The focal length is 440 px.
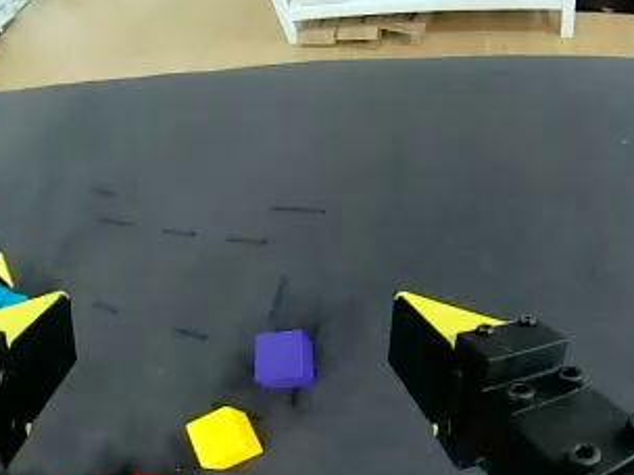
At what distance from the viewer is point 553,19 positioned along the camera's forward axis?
1361 millimetres

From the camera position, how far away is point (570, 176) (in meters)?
0.29

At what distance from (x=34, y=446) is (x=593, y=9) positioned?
77.05 inches

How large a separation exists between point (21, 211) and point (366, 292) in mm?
423

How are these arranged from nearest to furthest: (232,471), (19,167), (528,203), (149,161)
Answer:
(232,471)
(528,203)
(149,161)
(19,167)

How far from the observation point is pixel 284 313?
0.999ft

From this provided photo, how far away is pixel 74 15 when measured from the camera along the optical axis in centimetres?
284.2

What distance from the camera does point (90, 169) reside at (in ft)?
1.49

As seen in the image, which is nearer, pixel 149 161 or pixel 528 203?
pixel 528 203

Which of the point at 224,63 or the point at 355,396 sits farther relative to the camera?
the point at 224,63

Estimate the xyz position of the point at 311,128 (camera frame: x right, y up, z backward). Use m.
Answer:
(-0.004, 0.099, -0.391)

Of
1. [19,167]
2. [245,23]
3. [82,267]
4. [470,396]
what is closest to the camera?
[470,396]

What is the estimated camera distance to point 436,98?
36.8cm

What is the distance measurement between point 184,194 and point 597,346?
35.6 centimetres

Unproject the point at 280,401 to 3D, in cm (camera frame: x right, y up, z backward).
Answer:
(-2.0, -10.7, -27.2)

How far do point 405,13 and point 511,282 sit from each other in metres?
1.55

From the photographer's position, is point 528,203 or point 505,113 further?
point 505,113

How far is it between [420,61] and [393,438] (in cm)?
33.1

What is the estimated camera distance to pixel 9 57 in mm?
2836

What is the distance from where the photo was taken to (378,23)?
1.54 m

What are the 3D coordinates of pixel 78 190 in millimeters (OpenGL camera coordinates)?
(-266, 45, -442)

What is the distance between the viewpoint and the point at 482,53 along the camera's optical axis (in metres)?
1.37

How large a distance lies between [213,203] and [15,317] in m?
0.30
